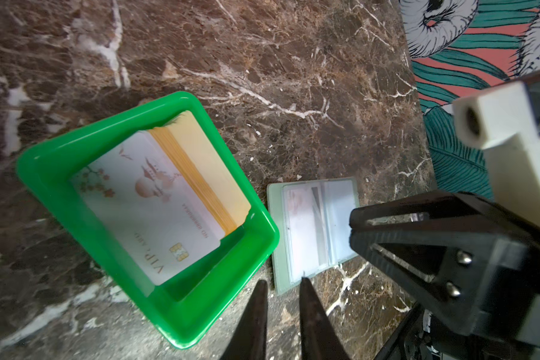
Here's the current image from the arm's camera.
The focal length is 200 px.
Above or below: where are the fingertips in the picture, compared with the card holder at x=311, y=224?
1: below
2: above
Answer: 1: below
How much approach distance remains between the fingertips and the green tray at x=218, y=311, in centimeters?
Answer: 2.1 cm.
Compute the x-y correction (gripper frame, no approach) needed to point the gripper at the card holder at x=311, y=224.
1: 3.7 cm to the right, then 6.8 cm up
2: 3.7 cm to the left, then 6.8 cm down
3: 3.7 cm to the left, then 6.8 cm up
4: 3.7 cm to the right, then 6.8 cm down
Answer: 4: 3.7 cm to the right, then 6.8 cm down
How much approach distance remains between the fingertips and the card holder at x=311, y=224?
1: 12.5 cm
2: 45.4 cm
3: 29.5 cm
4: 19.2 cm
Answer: 1: 12.5 cm
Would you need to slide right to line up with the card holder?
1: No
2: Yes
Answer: 2: Yes
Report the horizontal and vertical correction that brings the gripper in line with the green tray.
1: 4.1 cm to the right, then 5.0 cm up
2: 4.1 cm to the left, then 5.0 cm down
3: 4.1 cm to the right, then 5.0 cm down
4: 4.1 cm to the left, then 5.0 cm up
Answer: 2: 4.1 cm to the left, then 5.0 cm down
